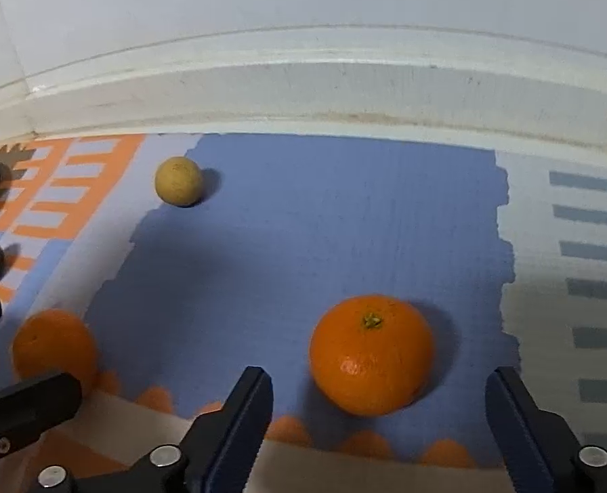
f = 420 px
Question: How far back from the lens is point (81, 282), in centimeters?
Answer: I'd say 20.6 centimeters.

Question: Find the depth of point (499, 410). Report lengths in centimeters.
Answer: Close to 9.2 centimeters.

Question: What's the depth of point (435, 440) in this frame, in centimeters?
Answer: Somewhere near 12.6 centimeters.

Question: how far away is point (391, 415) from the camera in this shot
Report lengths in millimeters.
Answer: I'd estimate 135 millimeters.

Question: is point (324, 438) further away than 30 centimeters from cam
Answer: no

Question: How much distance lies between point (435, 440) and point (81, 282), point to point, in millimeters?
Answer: The distance is about 190 millimeters.

